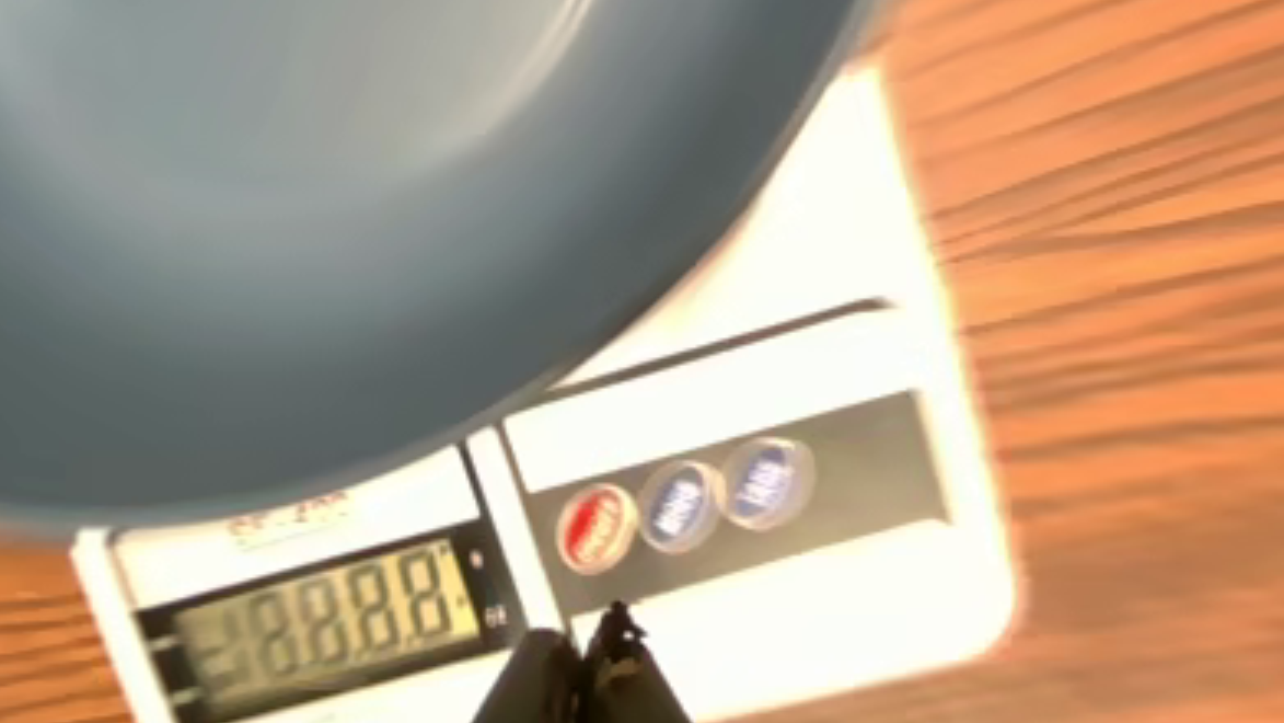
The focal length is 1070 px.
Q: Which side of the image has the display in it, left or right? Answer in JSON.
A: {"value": "left"}
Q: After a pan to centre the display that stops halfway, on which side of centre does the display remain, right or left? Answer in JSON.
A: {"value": "left"}
